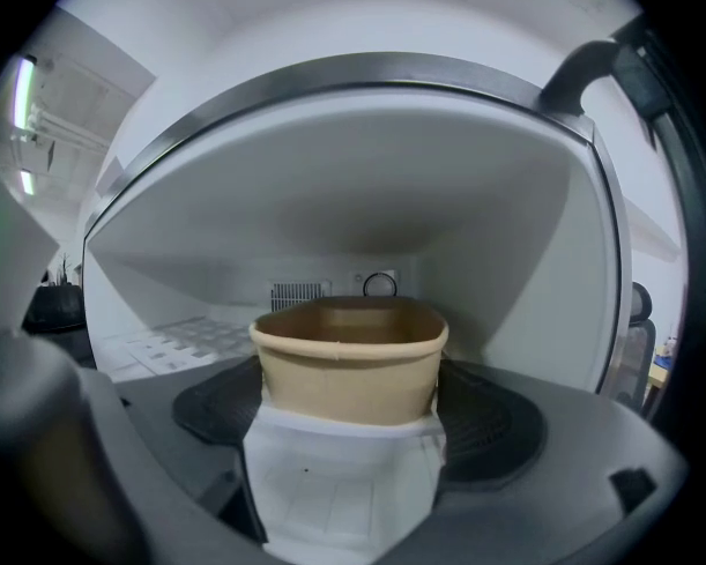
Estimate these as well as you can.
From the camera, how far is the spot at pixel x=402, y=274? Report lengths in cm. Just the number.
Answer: 22.8
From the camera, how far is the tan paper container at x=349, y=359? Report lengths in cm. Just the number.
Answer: 6.0
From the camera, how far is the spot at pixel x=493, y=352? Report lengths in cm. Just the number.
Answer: 7.6
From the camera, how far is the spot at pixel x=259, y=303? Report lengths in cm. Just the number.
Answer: 25.8
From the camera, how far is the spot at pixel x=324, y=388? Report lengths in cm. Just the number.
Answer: 6.4
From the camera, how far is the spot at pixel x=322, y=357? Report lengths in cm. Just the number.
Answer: 6.1
